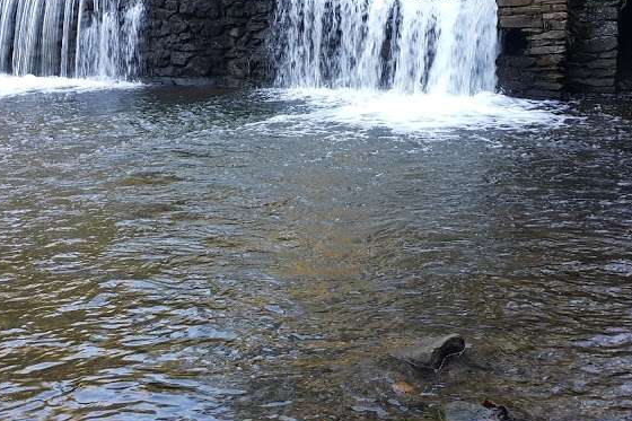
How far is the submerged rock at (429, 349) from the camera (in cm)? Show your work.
Edges: (393, 357), (466, 341)
True size: about 29.5 cm
Apparent size = sqrt((466 - 393)^2 + (357 - 341)^2) = 75 px
Focal length: about 860 px
Depth = focal length * true size / apparent size = 860 * 29.5 / 75 = 338.3 cm
